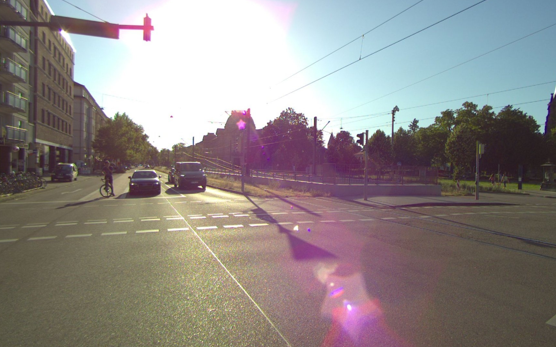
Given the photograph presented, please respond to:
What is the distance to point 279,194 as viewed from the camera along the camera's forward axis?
17.5 m

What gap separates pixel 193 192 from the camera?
18469mm

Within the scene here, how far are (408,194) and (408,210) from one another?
6199 mm

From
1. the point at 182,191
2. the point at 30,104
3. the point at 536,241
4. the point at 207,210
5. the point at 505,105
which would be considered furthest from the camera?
the point at 505,105

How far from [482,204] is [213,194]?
13.1m

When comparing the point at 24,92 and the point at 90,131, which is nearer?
the point at 24,92

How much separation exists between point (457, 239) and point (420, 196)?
366 inches

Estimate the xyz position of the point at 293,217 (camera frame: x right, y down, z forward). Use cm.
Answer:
(45, 127, 959)

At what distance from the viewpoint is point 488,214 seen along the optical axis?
10.9m

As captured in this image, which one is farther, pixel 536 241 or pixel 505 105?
pixel 505 105

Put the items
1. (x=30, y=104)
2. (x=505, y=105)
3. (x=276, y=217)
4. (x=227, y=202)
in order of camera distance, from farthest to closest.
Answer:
1. (x=505, y=105)
2. (x=30, y=104)
3. (x=227, y=202)
4. (x=276, y=217)

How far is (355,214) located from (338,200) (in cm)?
424

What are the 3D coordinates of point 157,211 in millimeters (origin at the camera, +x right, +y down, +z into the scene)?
(-4069, 1247, 10763)

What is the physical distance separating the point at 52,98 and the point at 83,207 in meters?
41.7

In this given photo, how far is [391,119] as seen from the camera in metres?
56.0

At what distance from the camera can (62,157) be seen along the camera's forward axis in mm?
50035

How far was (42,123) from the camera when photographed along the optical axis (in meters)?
39.2

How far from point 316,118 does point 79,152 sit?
180 ft

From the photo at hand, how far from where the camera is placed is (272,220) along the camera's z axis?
908 cm

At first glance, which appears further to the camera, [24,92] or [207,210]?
[24,92]

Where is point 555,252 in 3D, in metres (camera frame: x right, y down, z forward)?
(5.34, 1.46, 6.22)

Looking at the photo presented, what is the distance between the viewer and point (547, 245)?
265 inches

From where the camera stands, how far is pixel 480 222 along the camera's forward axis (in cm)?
945
